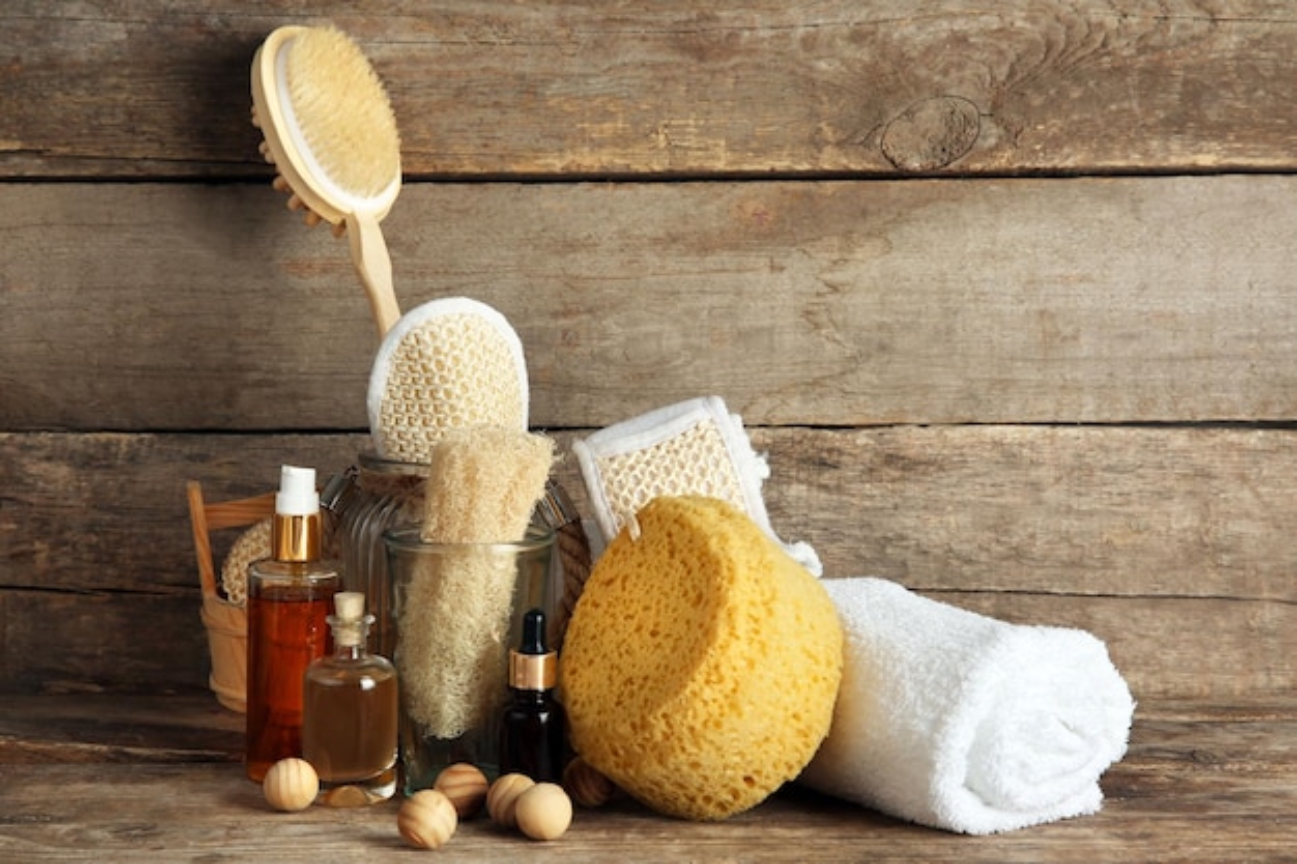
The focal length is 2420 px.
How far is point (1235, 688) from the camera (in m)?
1.475
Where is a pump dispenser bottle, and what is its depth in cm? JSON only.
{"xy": [284, 622], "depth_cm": 123.1}
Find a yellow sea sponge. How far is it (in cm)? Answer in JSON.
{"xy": [701, 661], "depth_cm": 113.7}
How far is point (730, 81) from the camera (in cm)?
144.0
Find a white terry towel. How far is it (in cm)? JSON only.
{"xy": [968, 715], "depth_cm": 114.2}
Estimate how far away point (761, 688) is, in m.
1.141
